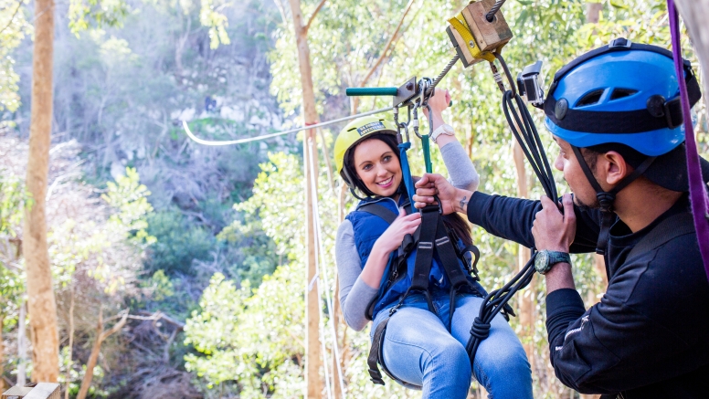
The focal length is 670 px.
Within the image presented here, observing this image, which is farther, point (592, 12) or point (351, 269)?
point (592, 12)

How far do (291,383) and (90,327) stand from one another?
4.18 m

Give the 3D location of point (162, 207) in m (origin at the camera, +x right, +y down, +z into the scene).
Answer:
(-4.94, 0.21, 17.09)

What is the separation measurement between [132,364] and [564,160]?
12.8 m

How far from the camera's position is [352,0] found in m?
7.98

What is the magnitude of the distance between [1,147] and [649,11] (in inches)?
364

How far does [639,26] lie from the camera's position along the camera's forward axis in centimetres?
375

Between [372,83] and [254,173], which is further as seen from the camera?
[254,173]

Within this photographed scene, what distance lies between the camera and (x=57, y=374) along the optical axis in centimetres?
713

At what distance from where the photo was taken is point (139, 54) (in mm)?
20953

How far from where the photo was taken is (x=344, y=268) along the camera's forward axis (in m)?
2.05

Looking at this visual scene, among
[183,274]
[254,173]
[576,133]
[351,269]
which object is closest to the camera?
[576,133]

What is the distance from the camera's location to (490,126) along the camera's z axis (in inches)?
239

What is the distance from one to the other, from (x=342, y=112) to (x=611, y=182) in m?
16.7

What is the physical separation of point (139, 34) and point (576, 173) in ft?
71.9

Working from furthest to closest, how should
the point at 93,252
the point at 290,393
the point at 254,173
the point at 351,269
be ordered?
the point at 254,173 > the point at 93,252 > the point at 290,393 > the point at 351,269

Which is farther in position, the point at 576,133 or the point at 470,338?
the point at 470,338

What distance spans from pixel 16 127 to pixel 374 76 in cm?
1106

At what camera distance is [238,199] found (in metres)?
18.3

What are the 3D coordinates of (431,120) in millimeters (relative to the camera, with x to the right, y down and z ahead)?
(228, -235, 1964)

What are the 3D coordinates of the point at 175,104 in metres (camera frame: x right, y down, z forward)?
(-5.50, -2.92, 20.48)

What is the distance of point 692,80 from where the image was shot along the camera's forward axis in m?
1.21

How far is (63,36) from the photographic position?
806 inches
